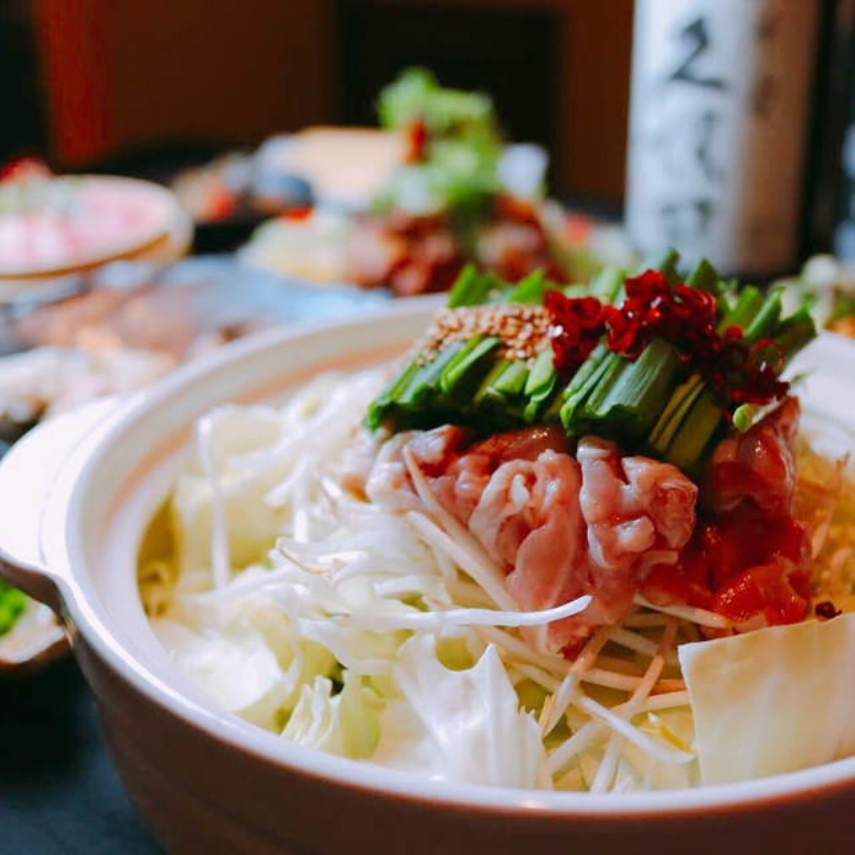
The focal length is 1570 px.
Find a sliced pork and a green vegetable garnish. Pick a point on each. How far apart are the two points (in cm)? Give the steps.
Sliced pork: at (551, 515), depth ≈ 40.8 cm
Green vegetable garnish: at (603, 358), depth ≈ 43.2 cm
Difference in the image plane ≈ 4.5 cm
Depth difference = 43.2 - 40.8 = 2.4 cm
Straight-line distance = sqrt(difference in the image plane^2 + depth difference^2) = sqrt(4.5^2 + 2.4^2) = 5.1 cm
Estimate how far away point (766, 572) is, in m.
0.411
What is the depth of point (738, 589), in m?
0.408
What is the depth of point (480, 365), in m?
0.446
